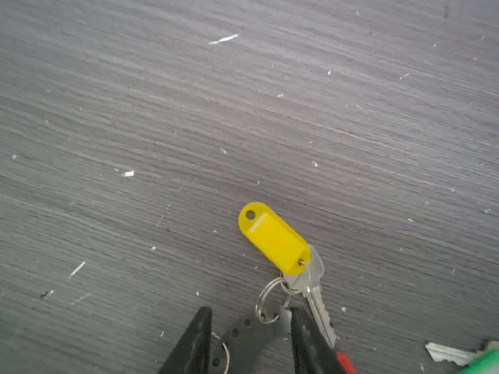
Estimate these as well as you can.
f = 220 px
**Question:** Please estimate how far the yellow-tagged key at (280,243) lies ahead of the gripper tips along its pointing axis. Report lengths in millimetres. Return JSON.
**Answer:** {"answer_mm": 41}

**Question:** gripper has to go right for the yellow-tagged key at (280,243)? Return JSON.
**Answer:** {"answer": true}

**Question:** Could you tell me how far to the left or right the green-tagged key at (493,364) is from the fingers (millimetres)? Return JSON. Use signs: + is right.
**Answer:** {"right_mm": 133}

